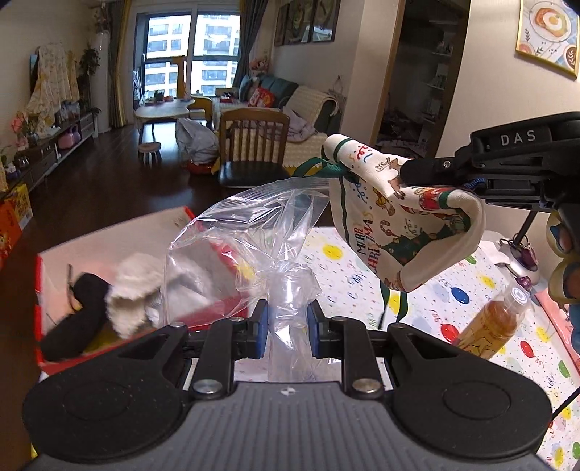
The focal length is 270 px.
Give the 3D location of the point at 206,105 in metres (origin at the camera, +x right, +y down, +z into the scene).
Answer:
(-1.242, -2.111, 3.714)

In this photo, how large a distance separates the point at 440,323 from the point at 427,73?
11.400ft

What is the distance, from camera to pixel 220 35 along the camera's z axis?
3441 millimetres

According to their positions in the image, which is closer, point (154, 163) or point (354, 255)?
point (354, 255)

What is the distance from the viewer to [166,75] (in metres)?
3.667

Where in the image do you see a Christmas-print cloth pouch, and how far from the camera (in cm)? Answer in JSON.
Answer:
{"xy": [402, 214], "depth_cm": 17.6}

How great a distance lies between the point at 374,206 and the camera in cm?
19.5

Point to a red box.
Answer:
(47,308)

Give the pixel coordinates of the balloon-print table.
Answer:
[471, 315]

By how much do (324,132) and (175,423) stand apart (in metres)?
2.104

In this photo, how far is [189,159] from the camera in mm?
2294

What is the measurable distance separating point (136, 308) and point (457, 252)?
317mm

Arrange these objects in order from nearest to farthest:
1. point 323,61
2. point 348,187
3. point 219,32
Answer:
point 348,187 < point 323,61 < point 219,32

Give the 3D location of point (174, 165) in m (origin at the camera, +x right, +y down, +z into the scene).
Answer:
(-1.140, -0.775, 2.521)

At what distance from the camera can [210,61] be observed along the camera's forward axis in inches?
146.84

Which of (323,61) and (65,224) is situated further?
(323,61)

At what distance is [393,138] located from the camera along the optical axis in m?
3.076

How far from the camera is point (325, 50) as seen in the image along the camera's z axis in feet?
6.434

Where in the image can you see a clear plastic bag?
(250, 236)

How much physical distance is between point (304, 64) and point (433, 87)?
1.426 metres

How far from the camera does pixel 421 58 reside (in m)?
2.596
